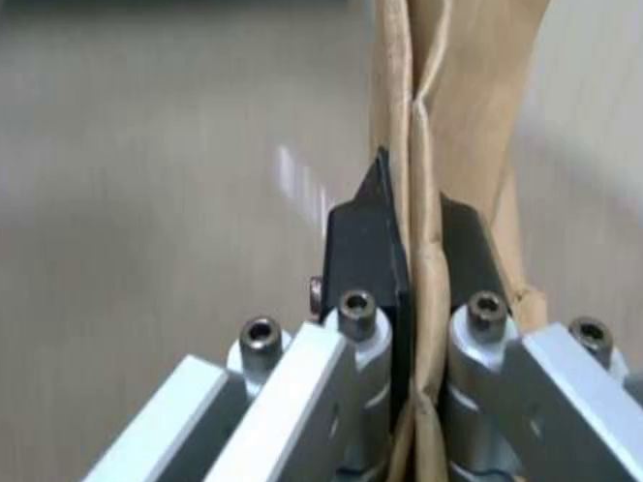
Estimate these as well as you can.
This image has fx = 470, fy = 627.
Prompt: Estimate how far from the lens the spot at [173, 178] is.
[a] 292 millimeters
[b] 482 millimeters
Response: [b] 482 millimeters

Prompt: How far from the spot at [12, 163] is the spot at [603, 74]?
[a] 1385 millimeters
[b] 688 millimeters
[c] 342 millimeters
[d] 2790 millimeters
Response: [b] 688 millimeters

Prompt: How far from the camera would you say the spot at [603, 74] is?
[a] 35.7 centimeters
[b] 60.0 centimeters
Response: [b] 60.0 centimeters

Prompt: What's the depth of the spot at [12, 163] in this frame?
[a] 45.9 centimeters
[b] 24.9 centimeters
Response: [a] 45.9 centimeters

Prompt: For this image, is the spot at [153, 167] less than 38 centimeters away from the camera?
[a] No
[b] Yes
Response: [a] No

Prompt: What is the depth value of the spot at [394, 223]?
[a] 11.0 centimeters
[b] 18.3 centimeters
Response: [a] 11.0 centimeters

